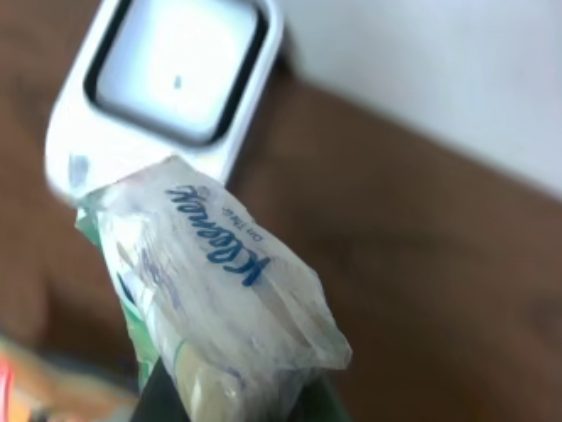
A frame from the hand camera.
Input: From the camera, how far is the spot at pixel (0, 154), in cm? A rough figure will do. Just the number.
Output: 29
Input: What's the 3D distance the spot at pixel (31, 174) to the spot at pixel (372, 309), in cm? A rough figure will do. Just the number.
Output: 21
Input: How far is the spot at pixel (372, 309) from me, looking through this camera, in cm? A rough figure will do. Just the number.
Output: 32
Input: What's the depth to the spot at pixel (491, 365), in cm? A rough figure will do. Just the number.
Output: 33
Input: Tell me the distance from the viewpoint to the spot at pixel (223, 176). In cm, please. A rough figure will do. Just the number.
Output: 26
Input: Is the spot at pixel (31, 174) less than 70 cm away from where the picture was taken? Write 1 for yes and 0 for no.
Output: 1
